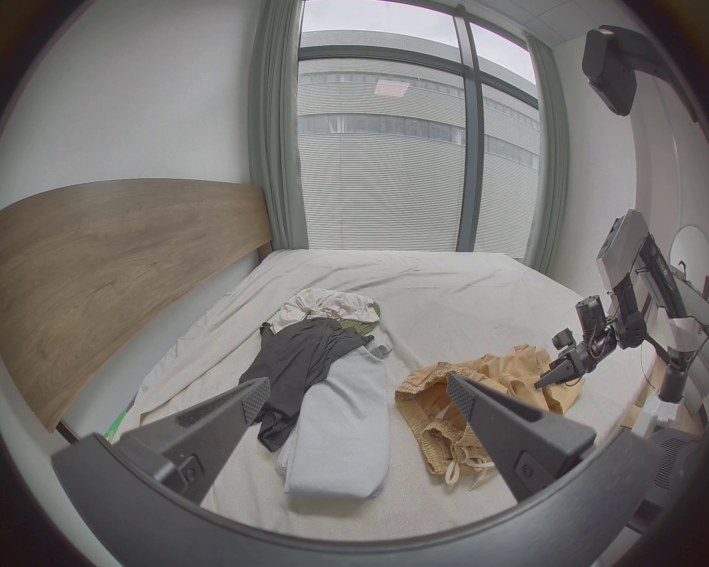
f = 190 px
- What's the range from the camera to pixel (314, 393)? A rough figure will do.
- Around 0.33 metres.
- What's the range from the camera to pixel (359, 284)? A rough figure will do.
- Around 0.83 metres.
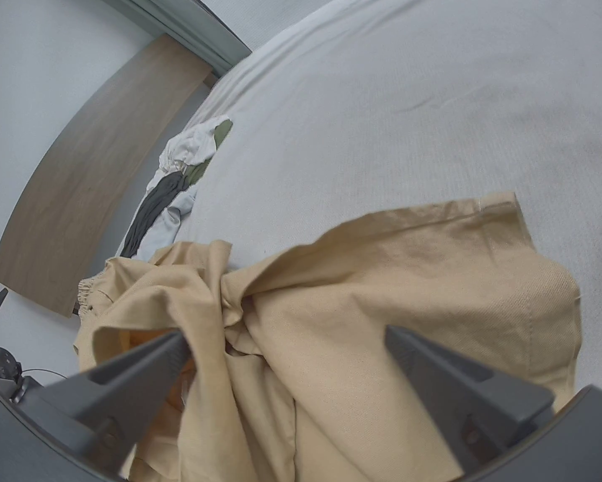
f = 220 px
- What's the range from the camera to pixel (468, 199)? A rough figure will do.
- Around 0.10 metres.
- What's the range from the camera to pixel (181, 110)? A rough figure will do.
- Around 0.96 metres.
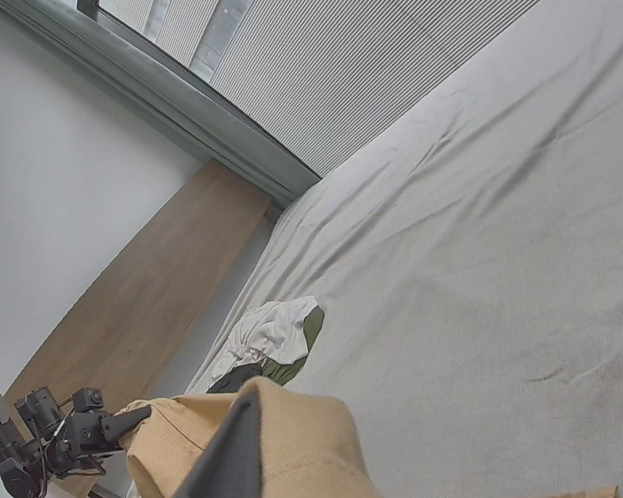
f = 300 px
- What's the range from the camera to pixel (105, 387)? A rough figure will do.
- Around 0.77 metres.
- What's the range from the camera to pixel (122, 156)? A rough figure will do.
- Around 1.20 metres.
